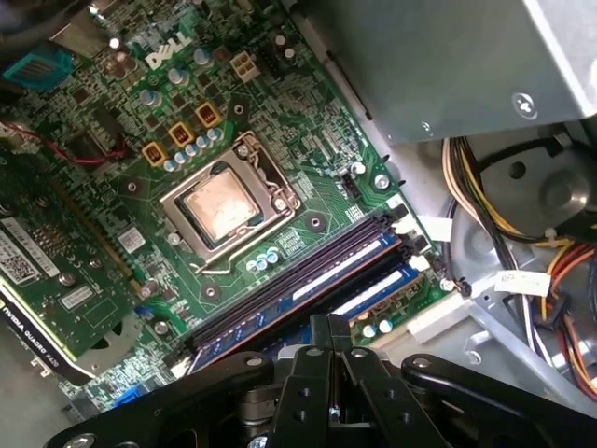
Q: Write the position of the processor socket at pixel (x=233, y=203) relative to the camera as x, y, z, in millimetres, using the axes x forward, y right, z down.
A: (204, -36, -14)
